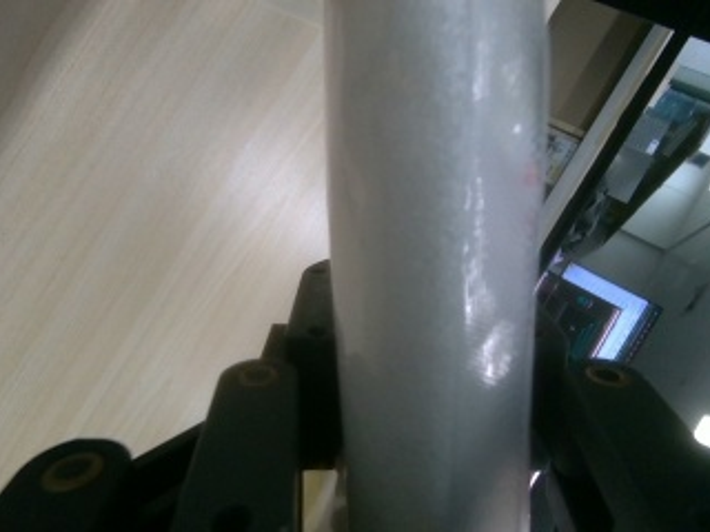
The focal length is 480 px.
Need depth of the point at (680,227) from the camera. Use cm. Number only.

348.6

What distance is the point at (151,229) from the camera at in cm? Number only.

24.8

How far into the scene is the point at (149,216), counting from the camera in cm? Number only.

24.2

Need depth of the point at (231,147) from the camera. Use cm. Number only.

26.8

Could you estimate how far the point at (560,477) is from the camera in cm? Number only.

7.1

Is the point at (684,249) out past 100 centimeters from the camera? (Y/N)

Y.

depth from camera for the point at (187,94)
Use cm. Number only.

22.1

